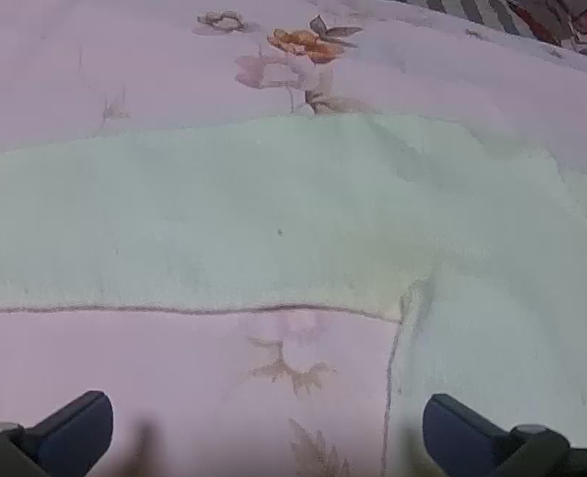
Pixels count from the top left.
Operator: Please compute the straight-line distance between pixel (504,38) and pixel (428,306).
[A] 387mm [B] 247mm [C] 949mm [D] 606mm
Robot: [A] 387mm
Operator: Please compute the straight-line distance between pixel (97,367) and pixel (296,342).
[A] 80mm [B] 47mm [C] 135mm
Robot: [A] 80mm
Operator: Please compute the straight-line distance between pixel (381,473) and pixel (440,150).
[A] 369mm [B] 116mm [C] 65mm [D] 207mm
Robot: [D] 207mm
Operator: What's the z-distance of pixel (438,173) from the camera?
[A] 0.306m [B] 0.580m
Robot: [A] 0.306m
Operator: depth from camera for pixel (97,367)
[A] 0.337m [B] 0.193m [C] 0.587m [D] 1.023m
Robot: [B] 0.193m
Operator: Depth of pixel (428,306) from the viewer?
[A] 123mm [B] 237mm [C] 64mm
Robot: [B] 237mm
